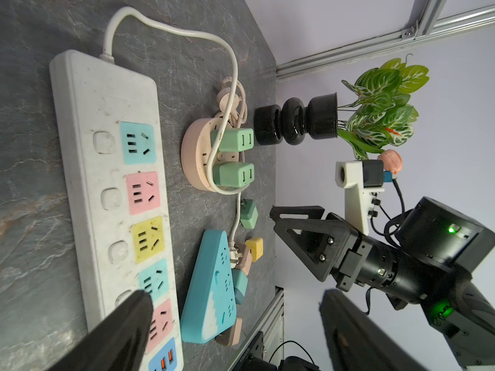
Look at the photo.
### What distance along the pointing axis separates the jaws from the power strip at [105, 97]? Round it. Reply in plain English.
11 centimetres ahead.

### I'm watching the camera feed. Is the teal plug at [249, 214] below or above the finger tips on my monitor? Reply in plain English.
In the frame, the teal plug at [249, 214] is above the finger tips.

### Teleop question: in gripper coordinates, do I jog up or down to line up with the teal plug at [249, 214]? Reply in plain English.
It's down.

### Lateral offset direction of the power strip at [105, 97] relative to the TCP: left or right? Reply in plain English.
Left.

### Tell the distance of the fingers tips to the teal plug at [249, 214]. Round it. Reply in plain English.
32 centimetres away.

